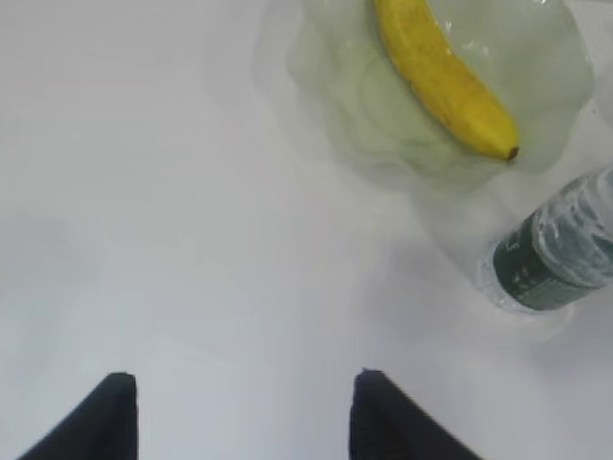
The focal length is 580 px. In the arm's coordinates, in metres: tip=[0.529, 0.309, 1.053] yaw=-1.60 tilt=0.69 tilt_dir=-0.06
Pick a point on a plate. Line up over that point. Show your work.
Plate: at (554, 65)
Spot straight below the gripper: (228, 444)
Gap right in the picture ≈ 0.238 m
Gap up in the picture ≈ 0.268 m
Picture right, in the arm's axes = (cos(yaw), sin(yaw)) = (cos(-1.60), sin(-1.60)) = (-0.029, -1.000)
Picture up, in the arm's axes = (-sin(yaw), cos(yaw)) = (1.000, -0.029)
Move = gap right × picture right + gap up × picture up = 0.238 × (-0.029, -1.000) + 0.268 × (1.000, -0.029) = (0.261, -0.246) m
Goal = tip + move = (0.529, 0.309) + (0.261, -0.246) = (0.790, 0.063) m
Length of the move = √(0.261² + (-0.246)²) = 0.359 m
Lined up before moving (within 0.02 m)? 0.359 ≥ 0.02, so no
